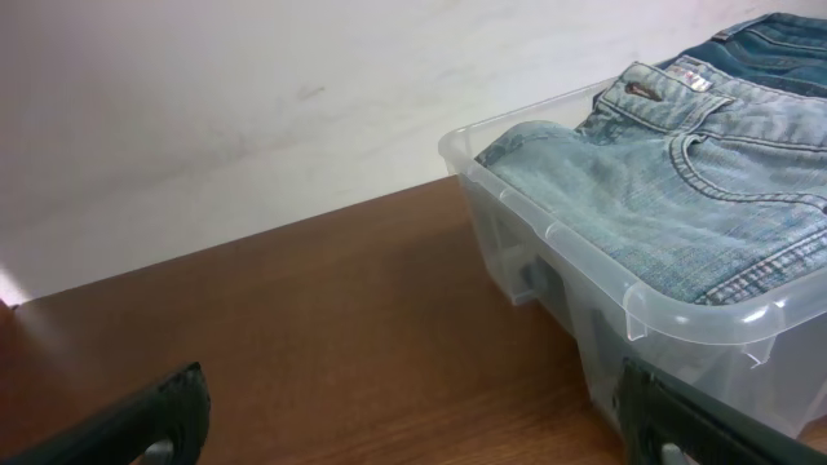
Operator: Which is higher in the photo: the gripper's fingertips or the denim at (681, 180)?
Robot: the denim at (681, 180)
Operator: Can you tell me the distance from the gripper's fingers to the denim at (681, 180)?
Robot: 9.0 in
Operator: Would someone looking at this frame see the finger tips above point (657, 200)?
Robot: no
